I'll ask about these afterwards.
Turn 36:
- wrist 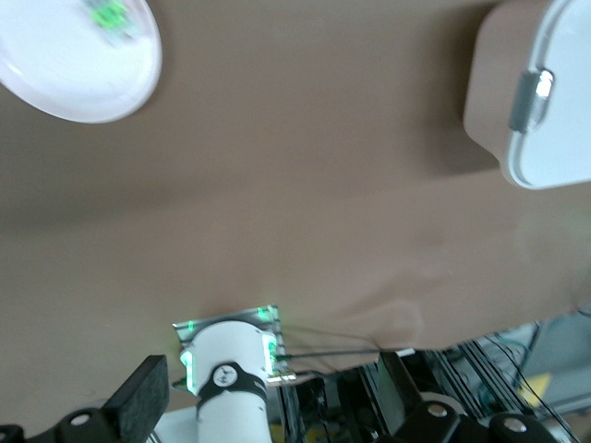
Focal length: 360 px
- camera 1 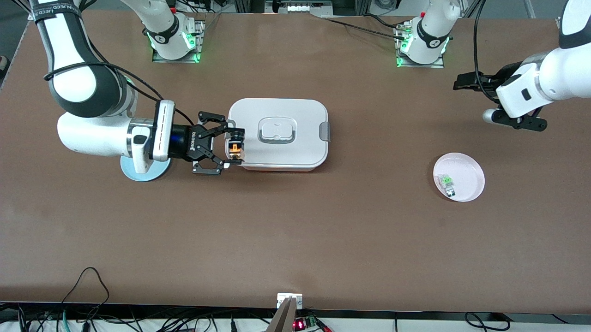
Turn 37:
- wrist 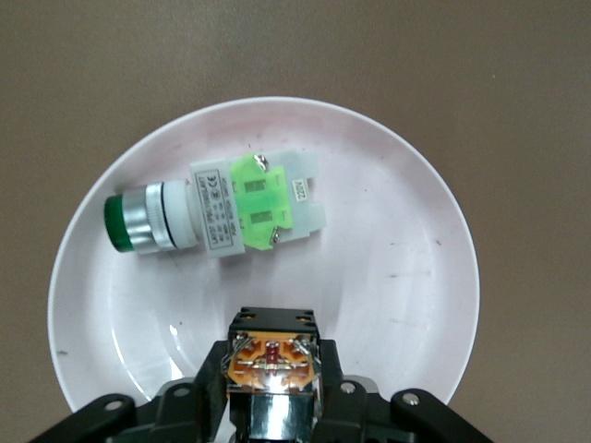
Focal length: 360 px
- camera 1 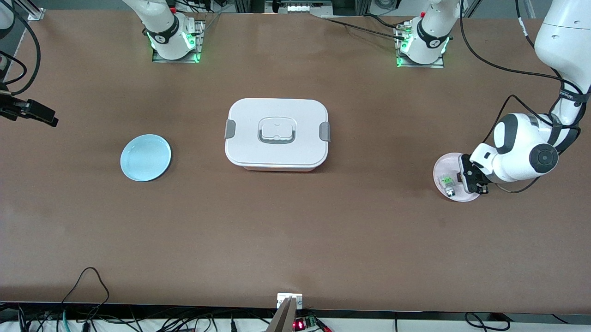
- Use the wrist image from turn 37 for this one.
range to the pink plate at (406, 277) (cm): 17.8
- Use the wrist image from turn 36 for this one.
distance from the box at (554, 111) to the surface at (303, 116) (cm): 30.4
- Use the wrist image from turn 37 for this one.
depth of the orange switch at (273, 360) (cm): 13.0
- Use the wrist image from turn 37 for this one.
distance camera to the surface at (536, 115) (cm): 18.1
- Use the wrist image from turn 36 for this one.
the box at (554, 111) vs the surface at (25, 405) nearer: box at (554, 111)
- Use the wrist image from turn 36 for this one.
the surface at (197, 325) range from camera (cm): 68.3
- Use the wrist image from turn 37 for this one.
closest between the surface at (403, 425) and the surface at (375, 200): surface at (403, 425)
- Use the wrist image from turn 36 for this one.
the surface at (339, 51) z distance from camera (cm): 47.5
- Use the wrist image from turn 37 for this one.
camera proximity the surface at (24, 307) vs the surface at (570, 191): surface at (24, 307)
